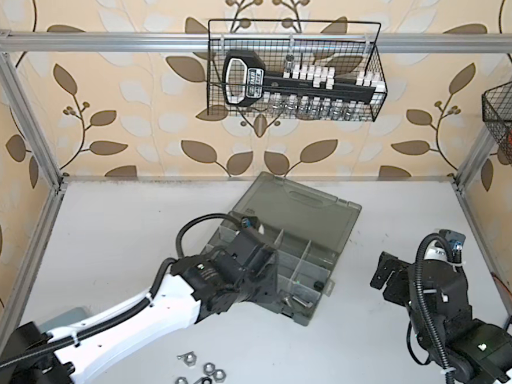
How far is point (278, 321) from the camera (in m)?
0.95
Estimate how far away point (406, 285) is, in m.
0.68
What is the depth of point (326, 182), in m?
1.22
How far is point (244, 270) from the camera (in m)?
0.60
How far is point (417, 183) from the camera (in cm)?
122.0
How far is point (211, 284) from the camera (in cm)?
56.3
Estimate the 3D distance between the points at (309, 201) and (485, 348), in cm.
69.1
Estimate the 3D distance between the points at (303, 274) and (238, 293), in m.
0.45
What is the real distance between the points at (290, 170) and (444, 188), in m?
0.44
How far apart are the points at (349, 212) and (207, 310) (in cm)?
69.5
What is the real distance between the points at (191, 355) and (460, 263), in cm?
54.5
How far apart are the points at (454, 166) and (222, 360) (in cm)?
87.0
